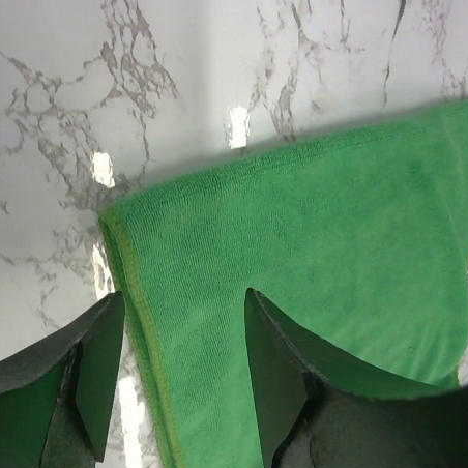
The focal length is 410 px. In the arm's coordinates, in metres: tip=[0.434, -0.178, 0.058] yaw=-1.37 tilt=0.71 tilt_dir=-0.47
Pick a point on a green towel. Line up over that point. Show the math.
Green towel: pixel (354, 227)
Going straight down, the gripper lands at: (147, 269)
Offset right in the picture ≈ 0.136 m
Offset up in the picture ≈ -0.002 m
Picture right, in the arm's axes = (cos(yaw), sin(yaw)) = (cos(-1.37), sin(-1.37)) = (0.199, -0.980)
Picture up, in the arm's axes = (-sin(yaw), cos(yaw)) = (0.980, 0.199)
Move = offset right · picture right + offset up · picture up = 0.136 · (0.199, -0.980) + (-0.002) · (0.980, 0.199) = (0.025, -0.134) m
Target = tip + move = (0.434, -0.178) + (0.025, -0.134) = (0.459, -0.312) m
Distance to move = √(0.025² + (-0.134)²) = 0.136 m
Already lined up (within 0.02 m)? 0.136 ≥ 0.02, so no
